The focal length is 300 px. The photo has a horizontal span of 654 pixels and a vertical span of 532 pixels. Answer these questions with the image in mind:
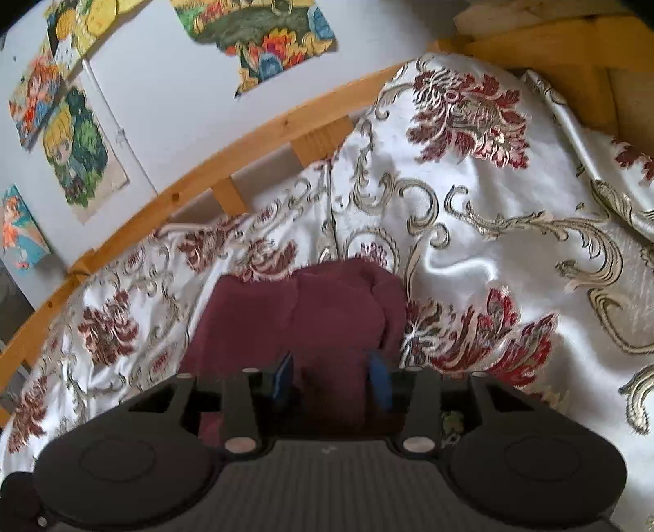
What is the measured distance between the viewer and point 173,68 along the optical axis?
473mm

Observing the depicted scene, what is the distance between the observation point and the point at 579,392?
9.0cm

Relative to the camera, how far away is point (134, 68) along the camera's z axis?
0.458 metres

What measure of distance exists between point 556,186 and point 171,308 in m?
0.572

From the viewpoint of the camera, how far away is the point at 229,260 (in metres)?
0.459

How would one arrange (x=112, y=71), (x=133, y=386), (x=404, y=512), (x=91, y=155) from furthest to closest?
1. (x=91, y=155)
2. (x=112, y=71)
3. (x=133, y=386)
4. (x=404, y=512)

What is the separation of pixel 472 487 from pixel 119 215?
2.904 feet

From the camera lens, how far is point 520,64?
0.263 m

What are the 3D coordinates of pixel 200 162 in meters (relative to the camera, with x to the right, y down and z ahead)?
(-0.293, -0.272, 0.600)

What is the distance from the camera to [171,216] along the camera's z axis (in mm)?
616

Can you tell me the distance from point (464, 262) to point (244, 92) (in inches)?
22.22

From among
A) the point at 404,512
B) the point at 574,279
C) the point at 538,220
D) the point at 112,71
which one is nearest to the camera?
the point at 404,512

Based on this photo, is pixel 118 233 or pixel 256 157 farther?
pixel 118 233

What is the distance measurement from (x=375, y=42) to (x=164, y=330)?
0.660 meters

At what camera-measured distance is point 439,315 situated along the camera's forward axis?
0.203 metres

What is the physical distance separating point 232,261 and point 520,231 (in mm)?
388

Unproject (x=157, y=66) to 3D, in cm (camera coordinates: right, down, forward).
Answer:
(-38.7, -48.5, 46.4)

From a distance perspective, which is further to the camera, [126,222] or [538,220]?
[126,222]

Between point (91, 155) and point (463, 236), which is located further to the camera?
point (91, 155)

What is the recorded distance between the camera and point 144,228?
612 millimetres

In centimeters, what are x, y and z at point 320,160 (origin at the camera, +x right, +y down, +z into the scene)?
(-1.9, -22.1, 51.5)

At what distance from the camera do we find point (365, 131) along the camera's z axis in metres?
0.407

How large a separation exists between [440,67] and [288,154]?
332mm
